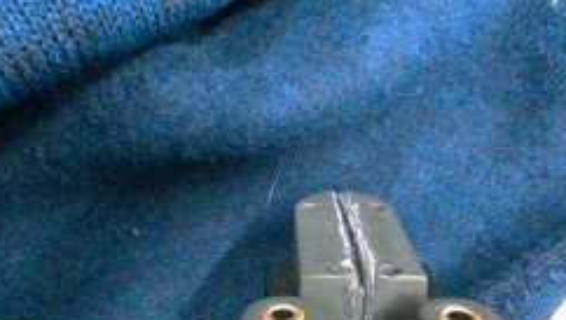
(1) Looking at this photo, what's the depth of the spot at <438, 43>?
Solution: 122 millimeters
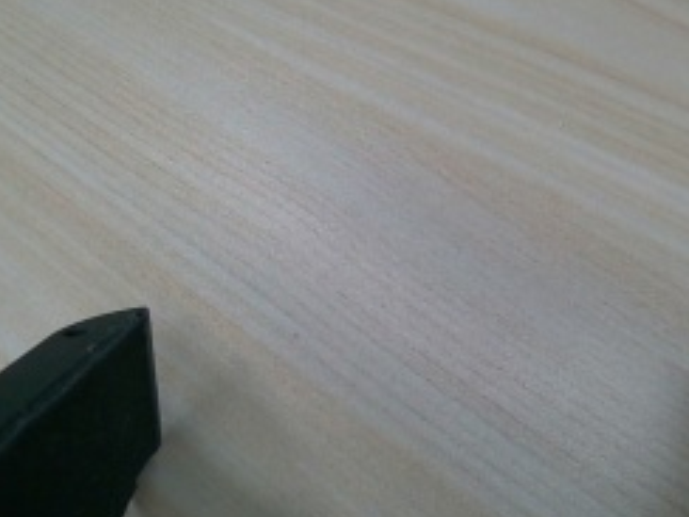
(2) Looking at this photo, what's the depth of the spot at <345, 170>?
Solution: 125 millimeters
